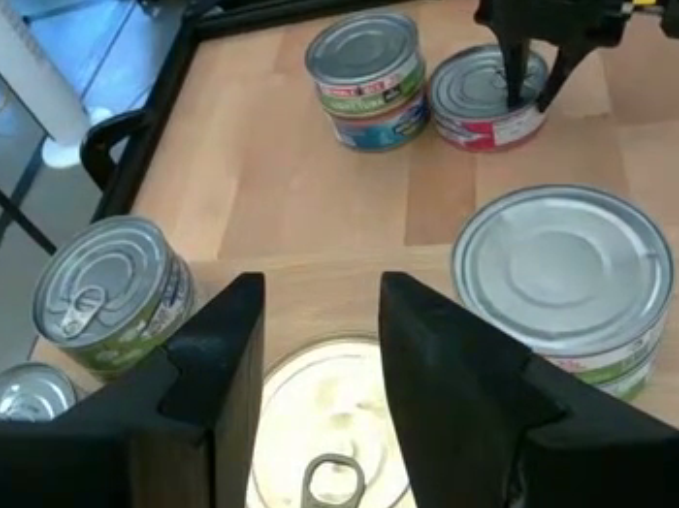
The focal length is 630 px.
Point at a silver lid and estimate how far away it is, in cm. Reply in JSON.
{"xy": [563, 260], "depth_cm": 26.2}
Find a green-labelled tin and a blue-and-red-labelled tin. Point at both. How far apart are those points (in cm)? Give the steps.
Green-labelled tin: pixel (115, 289), depth: about 34.3 cm
Blue-and-red-labelled tin: pixel (379, 132), depth: about 47.6 cm
Difference across the image: about 19.5 cm
Depth difference = 47.6 - 34.3 = 13.3 cm
Straight-line distance = sqrt(difference across the image^2 + depth difference^2) = sqrt(19.5^2 + 13.3^2) = 23.6 cm
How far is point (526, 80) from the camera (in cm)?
43.5
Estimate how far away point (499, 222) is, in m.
0.285
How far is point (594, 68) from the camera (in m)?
0.471
